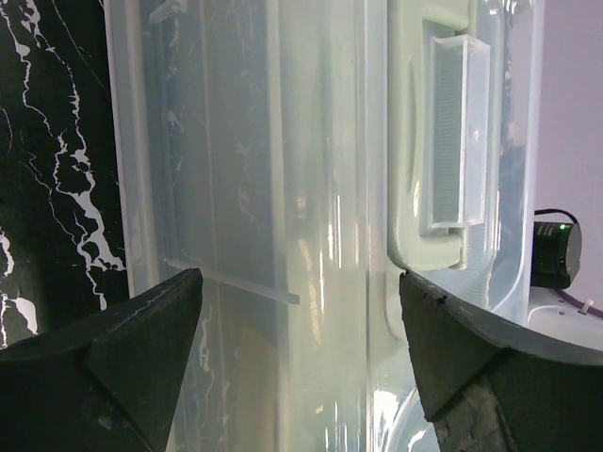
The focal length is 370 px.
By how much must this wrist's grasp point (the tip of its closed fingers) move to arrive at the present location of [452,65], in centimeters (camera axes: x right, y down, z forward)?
(6.4, -8.7, 0.2)

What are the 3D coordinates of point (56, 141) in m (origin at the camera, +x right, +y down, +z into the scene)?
(-0.163, -0.058, 0.240)

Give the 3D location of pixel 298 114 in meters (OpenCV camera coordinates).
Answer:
(-0.002, -0.038, 0.121)

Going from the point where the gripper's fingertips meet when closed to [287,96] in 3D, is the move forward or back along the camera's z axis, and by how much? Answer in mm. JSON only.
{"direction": "back", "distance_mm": 30}

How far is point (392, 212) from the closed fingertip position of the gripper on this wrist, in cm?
4.5

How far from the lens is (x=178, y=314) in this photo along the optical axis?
0.121 meters

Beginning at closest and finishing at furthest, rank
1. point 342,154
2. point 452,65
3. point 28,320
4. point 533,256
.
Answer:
point 342,154, point 452,65, point 28,320, point 533,256

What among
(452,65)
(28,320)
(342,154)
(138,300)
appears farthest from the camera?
(28,320)

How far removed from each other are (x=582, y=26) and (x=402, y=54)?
716 mm

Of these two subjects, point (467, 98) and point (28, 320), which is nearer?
point (467, 98)

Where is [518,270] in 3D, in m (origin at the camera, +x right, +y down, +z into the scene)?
(0.135, 0.026, 0.227)

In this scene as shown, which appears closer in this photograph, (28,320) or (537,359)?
(537,359)

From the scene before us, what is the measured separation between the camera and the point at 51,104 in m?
0.237

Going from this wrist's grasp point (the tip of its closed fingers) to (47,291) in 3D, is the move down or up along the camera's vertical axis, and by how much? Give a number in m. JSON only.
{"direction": "down", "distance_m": 0.022}

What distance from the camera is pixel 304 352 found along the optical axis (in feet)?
0.467

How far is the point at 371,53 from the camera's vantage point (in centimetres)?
12.3

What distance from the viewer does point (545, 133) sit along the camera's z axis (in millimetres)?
695

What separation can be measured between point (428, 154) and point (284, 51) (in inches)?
2.86

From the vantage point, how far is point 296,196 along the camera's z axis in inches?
4.89

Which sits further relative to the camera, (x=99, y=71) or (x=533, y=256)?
(x=533, y=256)

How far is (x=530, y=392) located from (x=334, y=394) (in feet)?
0.339

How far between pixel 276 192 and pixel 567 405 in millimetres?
93

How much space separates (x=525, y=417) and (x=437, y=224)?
0.336ft

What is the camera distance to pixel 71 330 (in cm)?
8.3

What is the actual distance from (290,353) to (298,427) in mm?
34

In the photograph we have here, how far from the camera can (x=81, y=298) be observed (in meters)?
0.258

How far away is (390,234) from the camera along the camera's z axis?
147 millimetres
